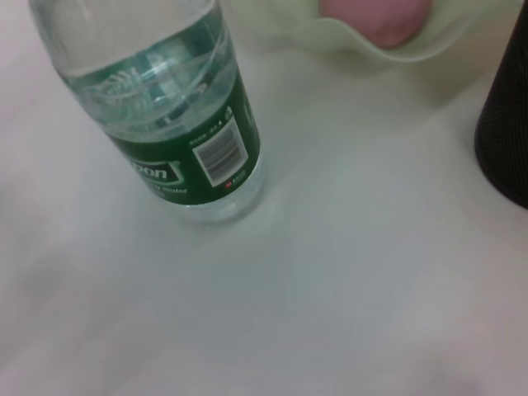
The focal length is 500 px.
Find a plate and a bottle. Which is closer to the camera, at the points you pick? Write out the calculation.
Plate: pixel (346, 42), depth: about 25.7 cm
Bottle: pixel (186, 124), depth: about 17.9 cm
Compare the depths: 17.9 < 25.7
Closer to the camera: bottle
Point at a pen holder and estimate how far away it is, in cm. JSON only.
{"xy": [507, 124], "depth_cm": 20.8}
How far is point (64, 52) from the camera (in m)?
0.16
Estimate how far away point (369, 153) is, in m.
0.26
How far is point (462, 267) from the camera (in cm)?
22.7
